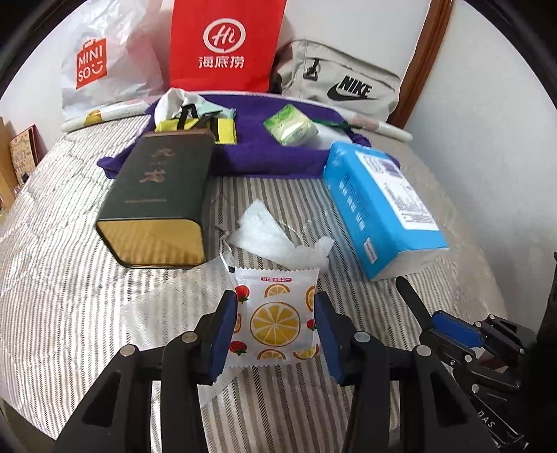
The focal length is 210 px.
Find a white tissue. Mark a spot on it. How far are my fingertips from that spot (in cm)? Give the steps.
Where the fingertips would meet: at (274, 297), depth ~ 13.1 cm
White tissue: at (260, 235), depth ~ 18.4 cm
Forward = object depth - fingertip depth = 18.4 - 13.1 = 5.3 cm
Right of the fingertips ~ -1.3 cm
Down from the fingertips ~ -4.1 cm
Straight-line distance = sqrt(forward**2 + right**2 + down**2) = sqrt(5.3**2 + (-1.3)**2 + (-4.1)**2) = 6.8 cm
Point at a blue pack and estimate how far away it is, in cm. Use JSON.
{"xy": [395, 235], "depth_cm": 15.3}
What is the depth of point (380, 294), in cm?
18.7
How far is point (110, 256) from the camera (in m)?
0.151
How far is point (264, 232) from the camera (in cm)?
18.5
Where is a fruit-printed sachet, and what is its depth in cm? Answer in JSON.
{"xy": [275, 331], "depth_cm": 11.7}
